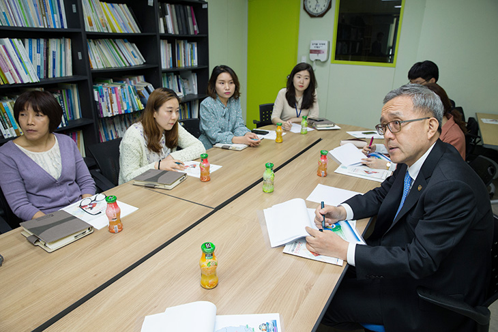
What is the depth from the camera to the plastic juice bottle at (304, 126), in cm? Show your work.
Opposite edges: (304, 115), (304, 134)
Physical size parallel to the image plane ≈ 19.7 cm
Size in pixels = 134 - 115 = 19 px
Focal length ≈ 320 px
Distance = focal length × physical size / size in pixels = 320 × 19.7 / 19 = 331.8 cm
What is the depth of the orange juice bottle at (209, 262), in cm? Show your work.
Opposite edges: (208, 241), (209, 289)
Physical size parallel to the image plane ≈ 17.5 cm
Size in pixels = √((209 - 208)² + (289 - 241)²) = 48 px
Distance = focal length × physical size / size in pixels = 320 × 17.5 / 48 = 116.7 cm
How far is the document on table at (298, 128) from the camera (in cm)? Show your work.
Opposite edges: (291, 124), (314, 130)
Physical size parallel to the image plane ≈ 26.3 cm
Size in pixels = √((314 - 291)² + (130 - 124)²) = 24 px
Distance = focal length × physical size / size in pixels = 320 × 26.3 / 24 = 350.7 cm
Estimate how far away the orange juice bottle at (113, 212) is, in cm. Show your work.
Opposite edges: (110, 195), (116, 233)
Physical size parallel to the image plane ≈ 18.3 cm
Size in pixels = √((116 - 110)² + (233 - 195)²) = 38 px
Distance = focal length × physical size / size in pixels = 320 × 18.3 / 38 = 154.1 cm
